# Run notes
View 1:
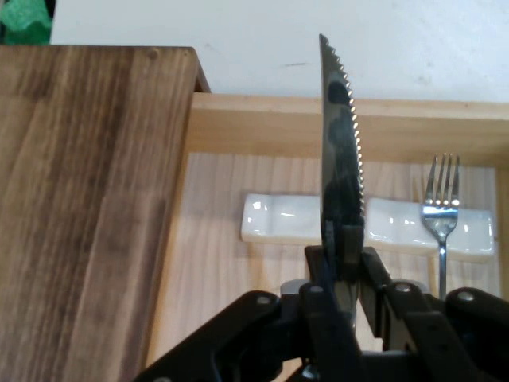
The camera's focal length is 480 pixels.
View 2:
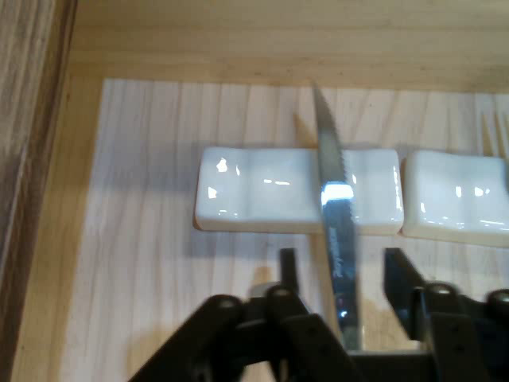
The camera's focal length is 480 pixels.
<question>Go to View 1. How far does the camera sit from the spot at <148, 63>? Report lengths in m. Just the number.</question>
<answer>0.401</answer>
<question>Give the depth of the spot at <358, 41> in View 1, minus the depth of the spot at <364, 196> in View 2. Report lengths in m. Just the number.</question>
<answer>0.285</answer>
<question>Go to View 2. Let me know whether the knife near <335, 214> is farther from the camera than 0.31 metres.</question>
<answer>no</answer>
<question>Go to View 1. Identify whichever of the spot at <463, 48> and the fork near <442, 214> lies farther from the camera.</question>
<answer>spot at <463, 48></answer>
